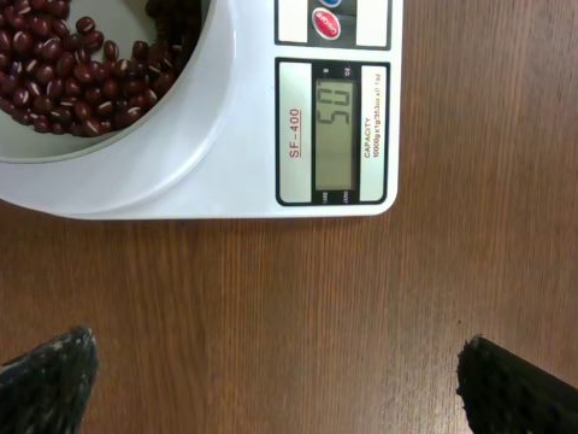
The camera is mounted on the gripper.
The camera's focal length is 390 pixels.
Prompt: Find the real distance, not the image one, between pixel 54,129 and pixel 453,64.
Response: It comes to 19.4 cm.

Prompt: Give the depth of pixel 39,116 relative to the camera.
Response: That's 15.1 cm.

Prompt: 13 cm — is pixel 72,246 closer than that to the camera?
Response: no

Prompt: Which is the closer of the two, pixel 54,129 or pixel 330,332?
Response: Looks like pixel 54,129.

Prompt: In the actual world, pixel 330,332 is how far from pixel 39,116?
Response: Approximately 17.5 cm.

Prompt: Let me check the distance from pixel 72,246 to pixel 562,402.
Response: The distance is about 21.5 cm.

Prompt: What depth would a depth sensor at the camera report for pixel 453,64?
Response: Depth: 20.8 cm.

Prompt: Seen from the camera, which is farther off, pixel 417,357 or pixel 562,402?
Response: Pixel 417,357 is further.

